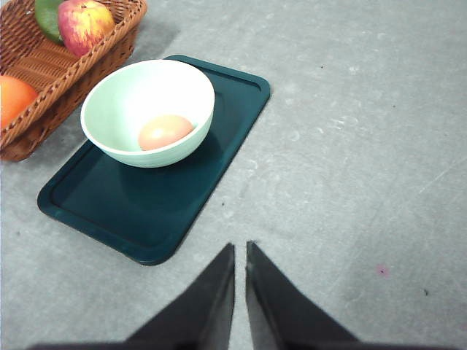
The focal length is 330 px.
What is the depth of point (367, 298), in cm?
28.0
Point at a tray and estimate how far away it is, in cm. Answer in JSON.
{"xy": [139, 211], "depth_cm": 33.3}
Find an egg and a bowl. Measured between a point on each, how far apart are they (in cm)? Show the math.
Egg: pixel (161, 131), depth ≈ 34.6 cm
Bowl: pixel (144, 90), depth ≈ 37.4 cm
Difference in the image plane ≈ 5.6 cm
Depth difference = 37.4 − 34.6 = 2.8 cm
Total distance = √(difference in the image plane² + depth difference²) = √(5.6² + 2.8²) = 6.3 cm
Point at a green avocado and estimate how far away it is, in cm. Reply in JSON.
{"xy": [44, 18], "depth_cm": 44.4}
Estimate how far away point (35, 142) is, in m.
0.378
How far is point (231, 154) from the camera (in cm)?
36.4
